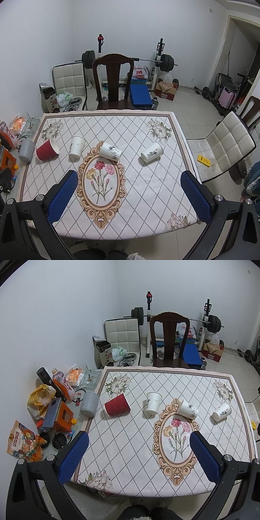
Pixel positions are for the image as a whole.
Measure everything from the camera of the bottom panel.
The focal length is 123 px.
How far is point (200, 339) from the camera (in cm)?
193.8
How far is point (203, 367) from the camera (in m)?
1.731
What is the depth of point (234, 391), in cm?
62.2
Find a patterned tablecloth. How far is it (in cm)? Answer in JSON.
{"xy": [129, 440], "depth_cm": 50.8}
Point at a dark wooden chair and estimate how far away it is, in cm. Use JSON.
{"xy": [169, 339], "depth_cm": 118.8}
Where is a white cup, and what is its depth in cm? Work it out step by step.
Position in the image: (152, 403)
Endpoints: (152, 414), (154, 392)
Size in pixels = √((154 − 152)² + (414 − 392)²) = 22 px
Real size ≈ 10.6 cm
Distance from the camera = focal length × real size / size in pixels = 123 × 10.6 / 22 = 59.3 cm
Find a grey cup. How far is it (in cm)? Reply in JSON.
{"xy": [89, 404], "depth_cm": 55.0}
